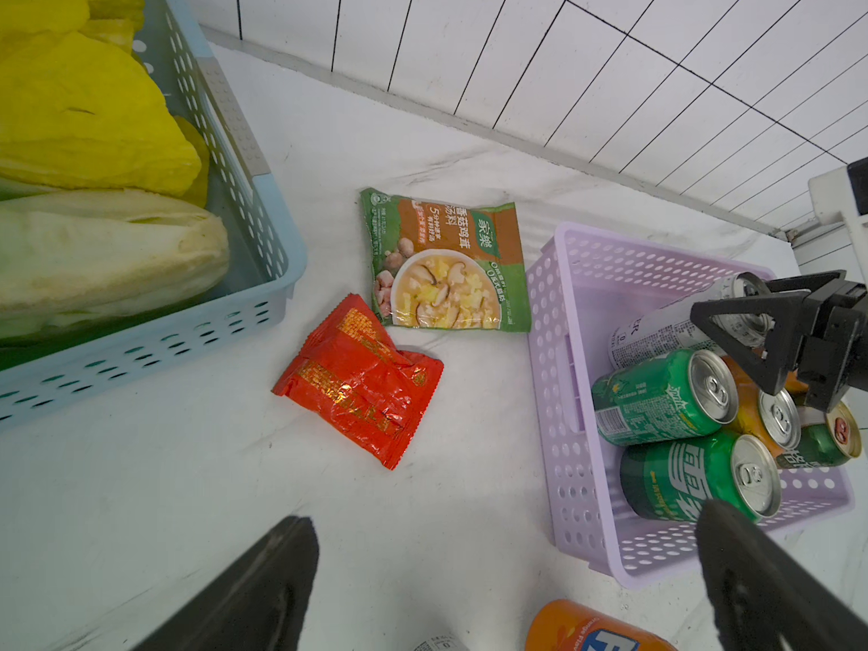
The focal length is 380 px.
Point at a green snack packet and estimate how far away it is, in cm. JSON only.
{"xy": [449, 271], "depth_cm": 33.8}
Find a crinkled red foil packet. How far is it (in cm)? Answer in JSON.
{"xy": [350, 377], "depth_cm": 26.4}
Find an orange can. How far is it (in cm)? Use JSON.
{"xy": [569, 626], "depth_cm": 25.5}
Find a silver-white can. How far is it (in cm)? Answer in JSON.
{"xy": [664, 332], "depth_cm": 34.1}
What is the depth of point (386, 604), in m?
0.251
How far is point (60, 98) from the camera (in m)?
0.179
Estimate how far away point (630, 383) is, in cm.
32.3
